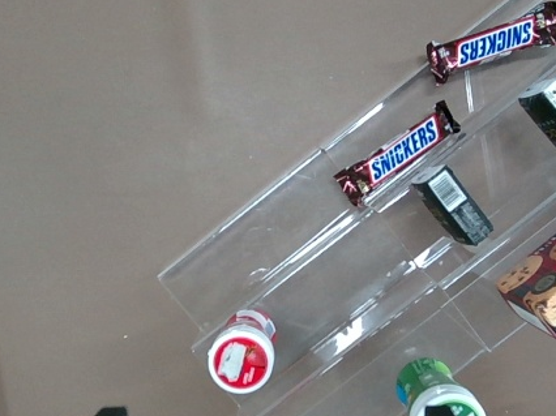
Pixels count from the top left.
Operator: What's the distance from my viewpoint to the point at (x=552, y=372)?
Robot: Somewhere near 570 mm.
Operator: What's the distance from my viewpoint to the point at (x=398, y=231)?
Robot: Somewhere near 581 mm.
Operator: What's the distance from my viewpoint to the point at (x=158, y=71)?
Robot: Somewhere near 583 mm.
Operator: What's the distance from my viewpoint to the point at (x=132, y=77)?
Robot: Somewhere near 584 mm.
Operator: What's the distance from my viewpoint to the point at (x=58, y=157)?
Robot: Somewhere near 592 mm.
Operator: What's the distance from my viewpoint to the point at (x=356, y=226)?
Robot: Somewhere near 575 mm.
